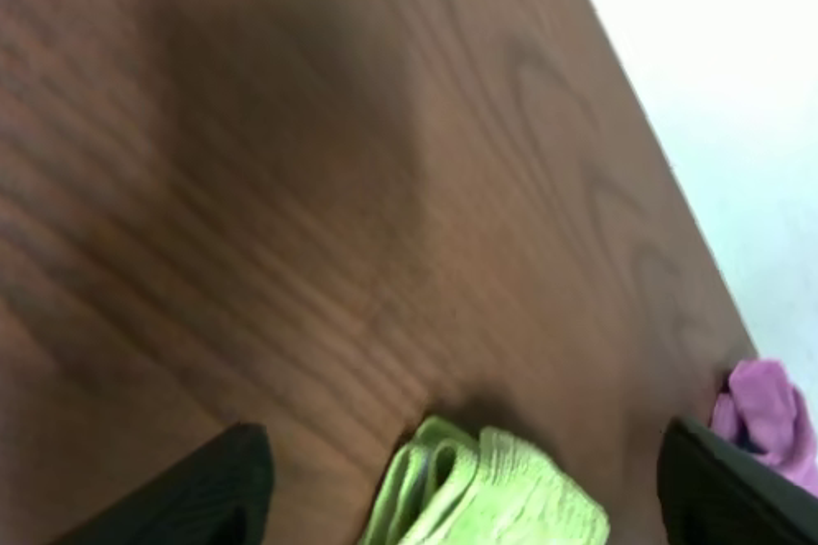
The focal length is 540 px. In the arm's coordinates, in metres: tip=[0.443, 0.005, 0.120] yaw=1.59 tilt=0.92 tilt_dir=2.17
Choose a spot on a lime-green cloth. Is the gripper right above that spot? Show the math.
Lime-green cloth: pixel (474, 494)
Spot straight below the gripper: (172, 350)
Gap right in the picture ≈ 0.109 m
Gap up in the picture ≈ -0.071 m
Picture right, in the arm's axes = (cos(yaw), sin(yaw)) = (cos(1.59), sin(1.59)) = (-0.019, 1.000)
Picture up, in the arm's axes = (-sin(yaw), cos(yaw)) = (-1.000, -0.019)
Move = gap right · picture right + gap up · picture up = 0.109 · (-0.019, 1.000) + (-0.071) · (-1.000, -0.019) = (0.069, 0.110) m
Goal = tip + move = (0.443, 0.005) + (0.069, 0.110) = (0.512, 0.115) m
Length of the move = √(0.069² + 0.110²) = 0.130 m
Lined up (within 0.02 m)? 0.130 ≥ 0.02, so no
